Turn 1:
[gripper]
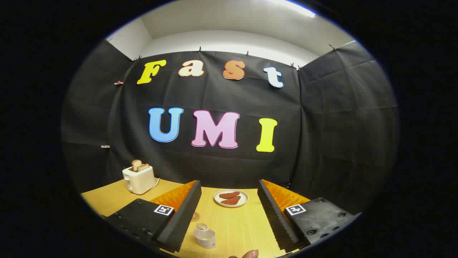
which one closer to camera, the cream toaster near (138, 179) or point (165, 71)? The cream toaster near (138, 179)
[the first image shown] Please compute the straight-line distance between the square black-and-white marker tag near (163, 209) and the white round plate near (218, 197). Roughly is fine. About 0.59 m
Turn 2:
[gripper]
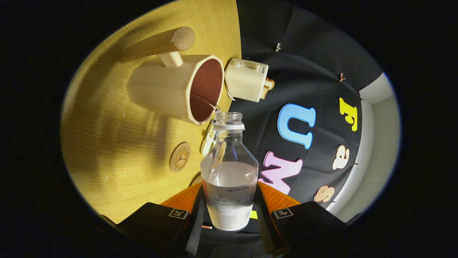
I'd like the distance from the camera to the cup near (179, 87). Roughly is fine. About 0.07 m
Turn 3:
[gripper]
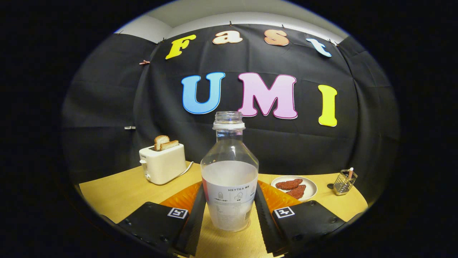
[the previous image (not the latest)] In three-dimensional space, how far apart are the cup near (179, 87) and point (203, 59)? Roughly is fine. About 0.03 m
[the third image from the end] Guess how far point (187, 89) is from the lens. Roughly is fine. About 0.84 m
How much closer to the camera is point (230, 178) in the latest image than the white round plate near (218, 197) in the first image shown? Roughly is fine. 0.45 m
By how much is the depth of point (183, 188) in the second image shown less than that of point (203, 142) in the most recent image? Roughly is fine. 0.42 m
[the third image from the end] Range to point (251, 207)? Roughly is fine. About 0.47 m
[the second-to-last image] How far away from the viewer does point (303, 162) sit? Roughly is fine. About 0.69 m
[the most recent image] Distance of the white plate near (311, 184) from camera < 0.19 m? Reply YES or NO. NO
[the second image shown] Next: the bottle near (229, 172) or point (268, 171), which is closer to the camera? The bottle near (229, 172)
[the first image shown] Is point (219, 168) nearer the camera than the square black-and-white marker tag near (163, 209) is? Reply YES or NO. NO
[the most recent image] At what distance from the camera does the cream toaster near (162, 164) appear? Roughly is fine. About 0.40 m
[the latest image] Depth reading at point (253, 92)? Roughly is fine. About 0.62 m
